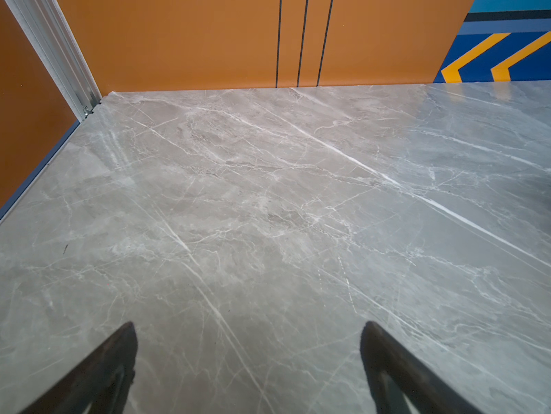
The spot at 16,281 appears at a camera distance of seventeen centimetres.
In camera coordinates, the spot at 239,44 has a depth of thirty-seven centimetres.
From where the picture was taken, the spot at 132,273 is about eighteen centimetres away.
Relative to the camera, the spot at 169,222 sits at a depth of twenty-two centimetres.
The Euclidean distance from the spot at 155,33 to the spot at 169,222 measures thirty-one centimetres.
